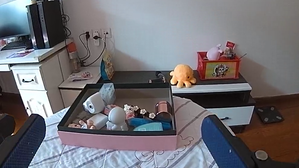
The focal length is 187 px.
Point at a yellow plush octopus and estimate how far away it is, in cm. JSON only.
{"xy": [181, 74], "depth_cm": 128.2}
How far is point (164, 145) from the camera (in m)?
0.377
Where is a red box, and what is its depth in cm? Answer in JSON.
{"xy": [218, 68], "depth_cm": 129.0}
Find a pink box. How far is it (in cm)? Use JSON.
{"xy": [119, 140], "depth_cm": 39.0}
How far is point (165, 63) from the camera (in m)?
1.584
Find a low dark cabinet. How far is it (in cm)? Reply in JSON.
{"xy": [213, 90], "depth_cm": 118.5}
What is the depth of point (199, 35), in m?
1.445
